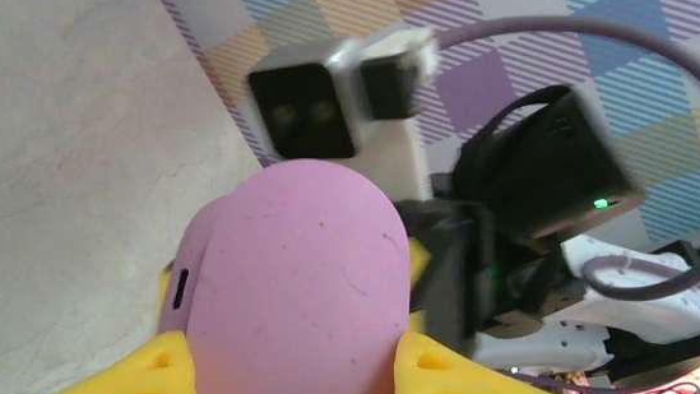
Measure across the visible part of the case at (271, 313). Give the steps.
True size ≈ 4.6 cm
Endpoints: (168, 294), (399, 338)
Size in pixels = sqrt((399 - 168)^2 + (338 - 294)^2) = 235 px
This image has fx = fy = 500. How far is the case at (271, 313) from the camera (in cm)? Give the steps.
Depth = focal length * true size / size in pixels = 500 * 4.6 / 235 = 9.8 cm
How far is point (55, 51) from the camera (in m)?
0.43
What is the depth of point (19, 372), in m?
0.31
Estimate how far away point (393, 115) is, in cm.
18.4
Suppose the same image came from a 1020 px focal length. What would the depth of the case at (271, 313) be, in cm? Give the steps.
Depth = focal length * true size / size in pixels = 1020 * 4.6 / 235 = 20.0 cm
